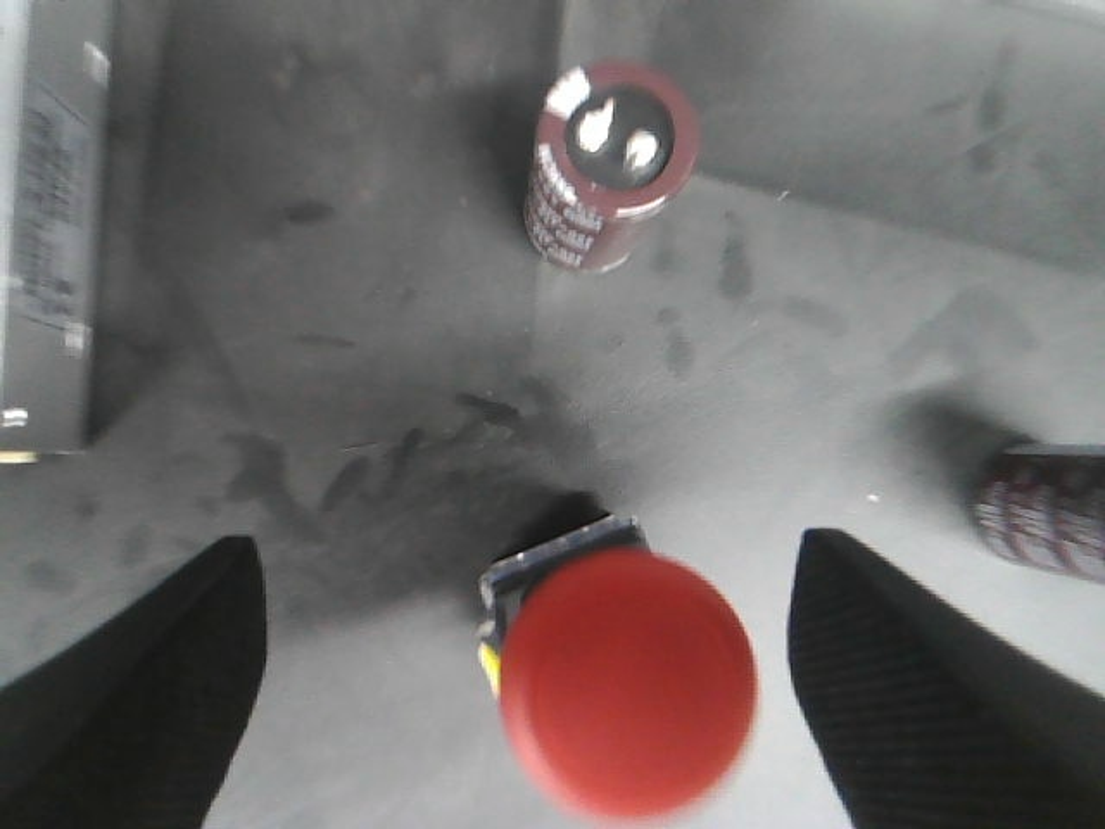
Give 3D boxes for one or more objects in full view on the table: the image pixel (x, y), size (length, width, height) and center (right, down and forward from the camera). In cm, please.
1. dark red can: [615, 142], [3.1, 3.0, 5.1], [1.0, -5.0, 18.5] cm

